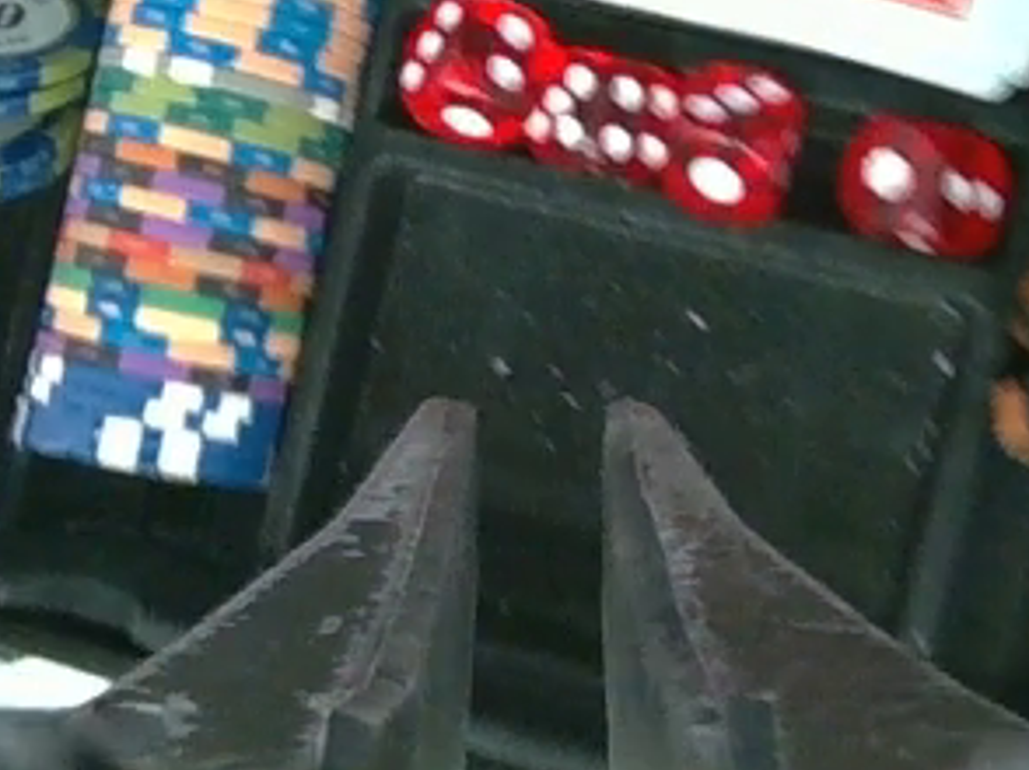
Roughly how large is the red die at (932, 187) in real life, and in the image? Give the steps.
Real size ≈ 2.4 cm
Edges: (846, 166), (1005, 205)
Size in the image = √((1005 − 846)² + (205 − 166)²) = 164 px
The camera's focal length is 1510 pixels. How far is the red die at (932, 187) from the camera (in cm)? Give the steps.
Distance = focal length × real size / size in the image = 1510 × 2.4 / 164 = 22.1 cm
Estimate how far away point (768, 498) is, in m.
0.240
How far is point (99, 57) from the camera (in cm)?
22.5
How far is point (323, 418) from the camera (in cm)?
23.9
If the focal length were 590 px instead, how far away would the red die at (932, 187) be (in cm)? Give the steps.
Distance = focal length × real size / size in the image = 590 × 2.4 / 164 = 8.6 cm
